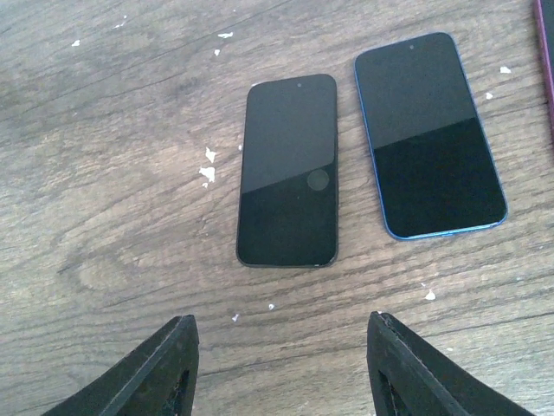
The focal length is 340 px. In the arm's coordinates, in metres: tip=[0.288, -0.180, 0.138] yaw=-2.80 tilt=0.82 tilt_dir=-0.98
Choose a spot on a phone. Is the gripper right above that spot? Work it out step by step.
Phone: at (439, 188)
Spot straight below the gripper: (335, 334)
Offset right in the picture ≈ 0.072 m
Offset up in the picture ≈ 0.087 m
Picture right, in the arm's axes = (cos(yaw), sin(yaw)) = (cos(-2.80), sin(-2.80)) = (-0.942, -0.335)
Picture up, in the arm's axes = (-sin(yaw), cos(yaw)) = (0.335, -0.942)
Move = offset right × picture right + offset up × picture up = 0.072 × (-0.942, -0.335) + 0.087 × (0.335, -0.942) = (-0.039, -0.106) m
New position = tip + move = (0.288, -0.180) + (-0.039, -0.106) = (0.249, -0.286) m
Length of the move = √((-0.039)² + (-0.106)²) = 0.113 m
Lined up (within 0.02 m)? 0.113 ≥ 0.02, so no
